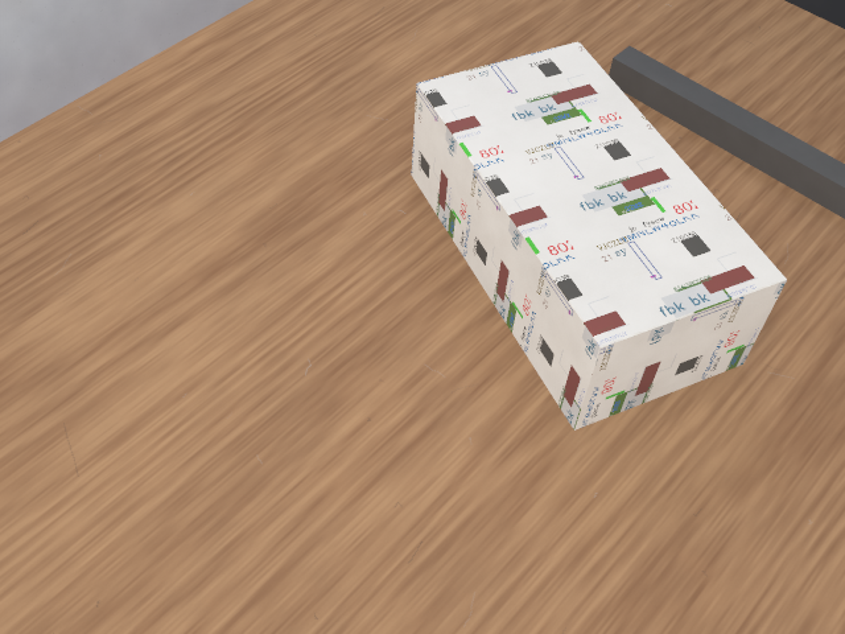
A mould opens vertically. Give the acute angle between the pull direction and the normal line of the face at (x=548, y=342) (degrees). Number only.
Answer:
90
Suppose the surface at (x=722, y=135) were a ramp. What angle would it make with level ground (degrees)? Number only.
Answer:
90
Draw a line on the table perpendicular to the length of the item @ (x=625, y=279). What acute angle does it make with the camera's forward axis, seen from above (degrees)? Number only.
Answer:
65
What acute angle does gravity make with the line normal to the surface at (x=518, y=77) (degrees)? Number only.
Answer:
0
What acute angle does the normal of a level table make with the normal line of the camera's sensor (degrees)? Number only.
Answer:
38
